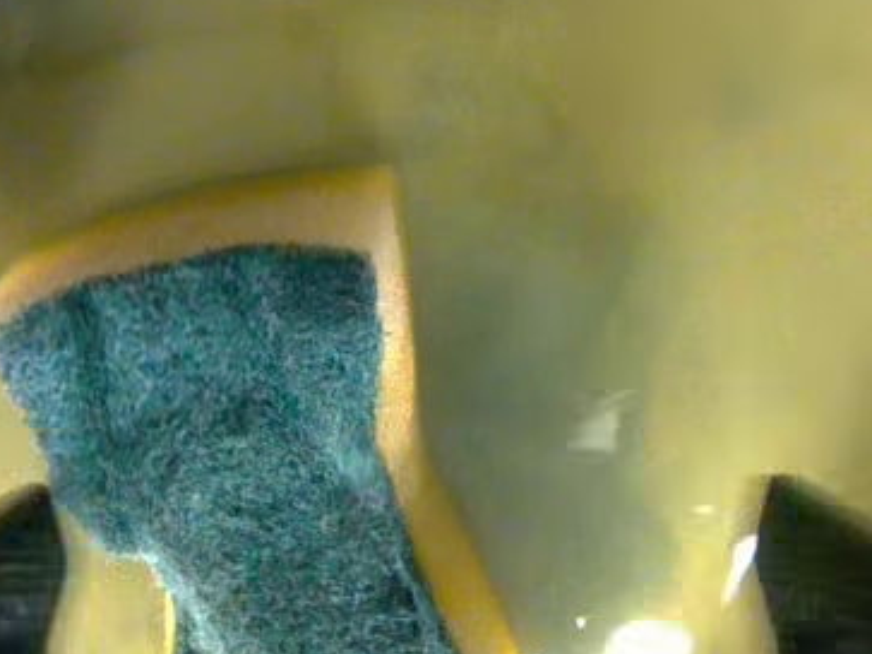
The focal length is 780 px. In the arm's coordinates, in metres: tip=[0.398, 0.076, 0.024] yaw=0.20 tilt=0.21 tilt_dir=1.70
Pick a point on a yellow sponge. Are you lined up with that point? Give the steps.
Yellow sponge: pixel (234, 412)
Going straight down, the gripper lands at: (410, 500)
Gap right in the image ~ -0.021 m
Gap up in the image ~ 0.014 m
Image right, in the arm's axes = (cos(yaw), sin(yaw)) = (cos(0.20), sin(0.20)) = (0.980, 0.199)
Image up, in the arm's axes = (-sin(yaw), cos(yaw)) = (-0.199, 0.980)
Move = gap right * image right + gap up * image up = -0.021 * (0.980, 0.199) + 0.014 * (-0.199, 0.980) = (-0.023, 0.010) m
Goal = tip + move = (0.398, 0.076) + (-0.023, 0.010) = (0.375, 0.086) m
Length of the move = sqrt((-0.023)**2 + 0.010**2) = 0.025 m
Lined up (within 0.02 m)? 0.025 >= 0.02, so no
